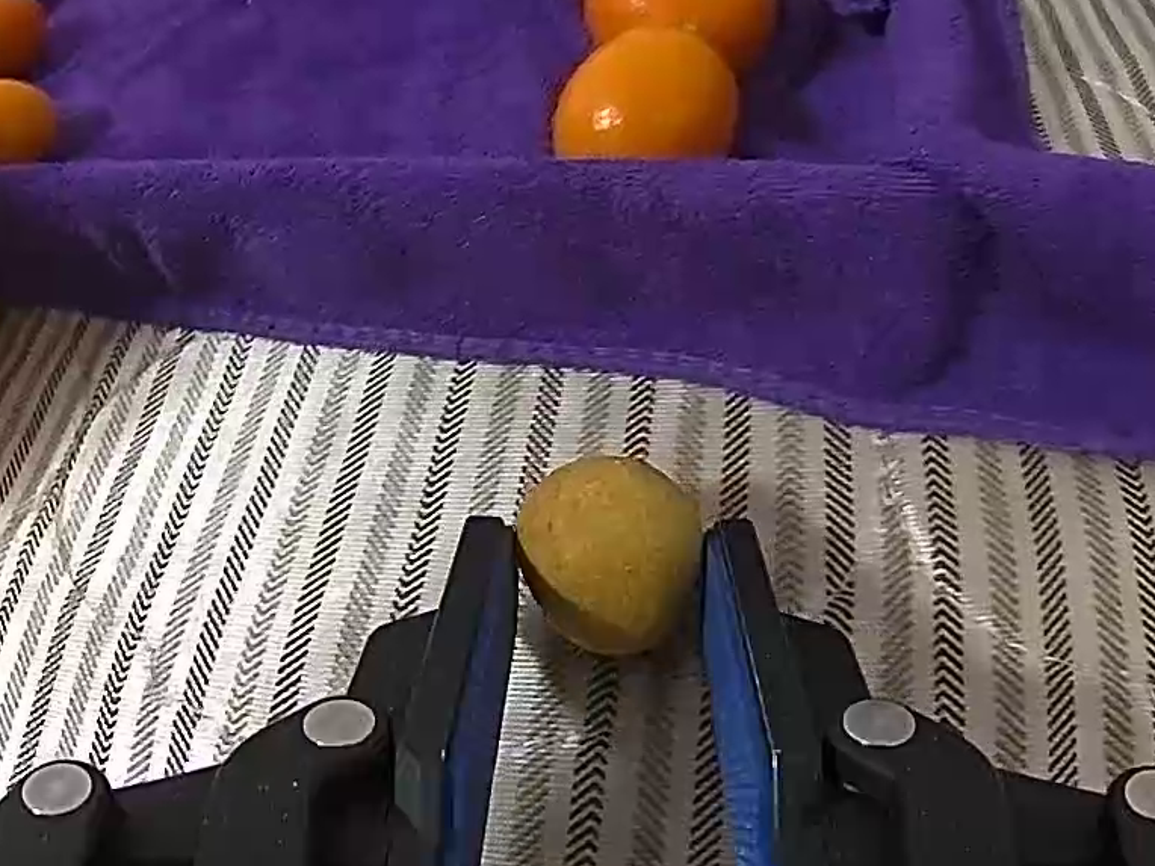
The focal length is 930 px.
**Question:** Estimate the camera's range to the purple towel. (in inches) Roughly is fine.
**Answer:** 9

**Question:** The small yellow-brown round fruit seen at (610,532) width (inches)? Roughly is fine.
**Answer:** 1

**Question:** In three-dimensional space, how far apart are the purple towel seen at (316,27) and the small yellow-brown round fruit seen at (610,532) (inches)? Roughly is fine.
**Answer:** 7

